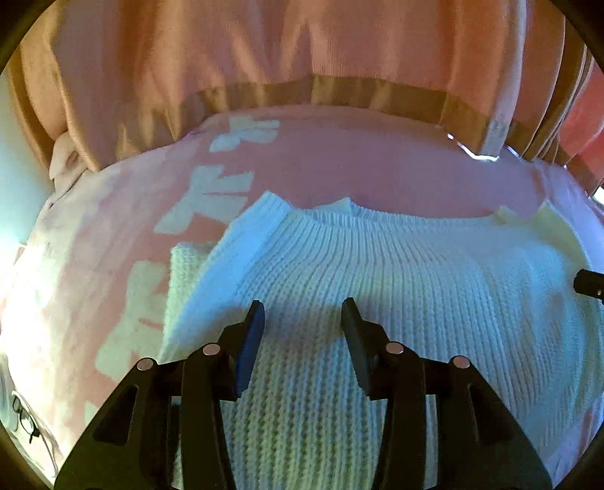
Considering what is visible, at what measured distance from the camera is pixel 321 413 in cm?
9.1

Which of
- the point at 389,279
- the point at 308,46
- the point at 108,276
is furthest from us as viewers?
the point at 308,46

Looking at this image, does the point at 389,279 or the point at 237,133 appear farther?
the point at 237,133

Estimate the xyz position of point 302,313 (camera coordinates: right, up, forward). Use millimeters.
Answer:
(0, -38, 129)

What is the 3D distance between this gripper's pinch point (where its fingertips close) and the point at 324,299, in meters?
0.014

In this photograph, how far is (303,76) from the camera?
286mm

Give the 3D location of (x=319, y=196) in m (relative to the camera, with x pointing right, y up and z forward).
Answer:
(0.017, 0.050, 0.232)

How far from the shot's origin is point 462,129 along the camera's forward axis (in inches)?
11.39

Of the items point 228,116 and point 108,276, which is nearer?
point 108,276

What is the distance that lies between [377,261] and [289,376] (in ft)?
0.314

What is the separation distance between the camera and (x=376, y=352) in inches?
3.03

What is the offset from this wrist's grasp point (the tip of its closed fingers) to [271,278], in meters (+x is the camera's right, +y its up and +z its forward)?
(-0.019, 0.014, 0.014)

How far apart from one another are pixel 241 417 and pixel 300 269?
0.097 metres

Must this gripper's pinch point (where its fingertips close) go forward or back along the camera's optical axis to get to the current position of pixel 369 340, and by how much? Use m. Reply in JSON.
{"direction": "back", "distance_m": 0.045}

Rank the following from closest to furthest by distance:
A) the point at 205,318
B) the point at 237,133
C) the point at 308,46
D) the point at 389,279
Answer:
the point at 205,318 < the point at 389,279 < the point at 308,46 < the point at 237,133

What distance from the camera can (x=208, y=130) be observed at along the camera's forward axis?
0.326 meters

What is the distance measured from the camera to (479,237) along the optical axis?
0.567 ft

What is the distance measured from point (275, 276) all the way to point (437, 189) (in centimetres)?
22.1

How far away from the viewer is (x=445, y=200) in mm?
230

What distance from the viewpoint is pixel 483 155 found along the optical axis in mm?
289

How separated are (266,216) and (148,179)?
8.66 inches

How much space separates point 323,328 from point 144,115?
0.392m

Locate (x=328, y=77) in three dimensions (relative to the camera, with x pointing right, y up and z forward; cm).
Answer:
(4.0, 25.9, 29.1)

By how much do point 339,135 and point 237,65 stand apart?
0.602 ft

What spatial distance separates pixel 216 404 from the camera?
54mm

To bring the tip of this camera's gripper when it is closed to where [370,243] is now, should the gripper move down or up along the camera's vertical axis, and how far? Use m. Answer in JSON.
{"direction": "up", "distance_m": 0.037}

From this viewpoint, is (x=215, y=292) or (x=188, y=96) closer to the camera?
(x=215, y=292)
